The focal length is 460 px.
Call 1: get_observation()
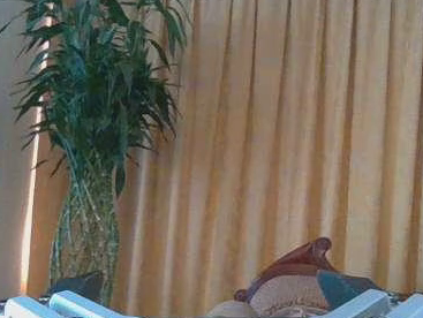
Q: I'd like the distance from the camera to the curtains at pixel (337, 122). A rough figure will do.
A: 2.4 metres
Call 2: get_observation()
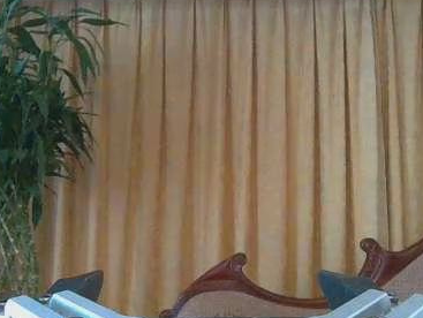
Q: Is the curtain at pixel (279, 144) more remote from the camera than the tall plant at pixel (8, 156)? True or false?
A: true
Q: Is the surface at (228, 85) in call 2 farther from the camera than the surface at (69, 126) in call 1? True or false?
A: true
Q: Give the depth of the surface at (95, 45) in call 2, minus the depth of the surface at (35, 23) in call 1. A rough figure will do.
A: 0.5 metres
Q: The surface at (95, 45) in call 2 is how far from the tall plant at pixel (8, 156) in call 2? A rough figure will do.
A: 1.1 metres
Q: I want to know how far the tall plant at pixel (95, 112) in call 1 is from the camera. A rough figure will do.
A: 1.9 metres
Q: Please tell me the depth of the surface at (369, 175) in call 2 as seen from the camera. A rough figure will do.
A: 2.5 metres
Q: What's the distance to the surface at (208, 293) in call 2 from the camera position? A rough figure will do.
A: 1.9 metres
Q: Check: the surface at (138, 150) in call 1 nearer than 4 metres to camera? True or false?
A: true
